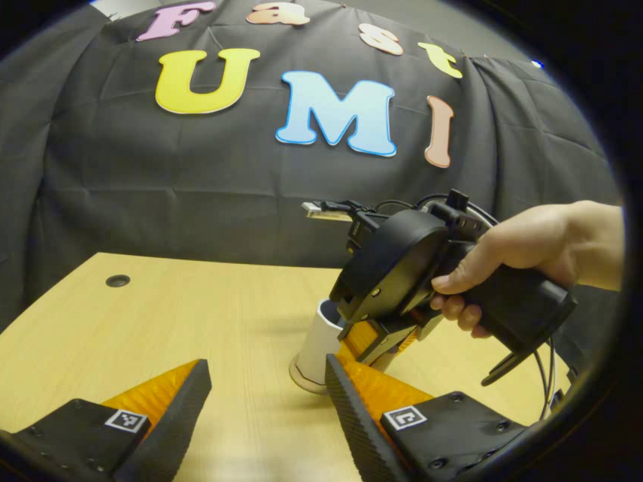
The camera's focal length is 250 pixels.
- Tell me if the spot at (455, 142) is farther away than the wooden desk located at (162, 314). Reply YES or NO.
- YES
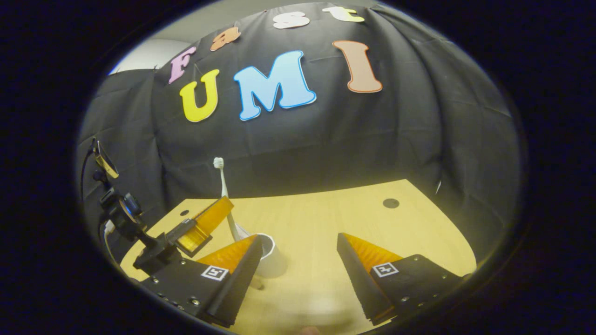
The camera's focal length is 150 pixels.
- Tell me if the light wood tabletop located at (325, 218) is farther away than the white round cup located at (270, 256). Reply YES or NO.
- YES
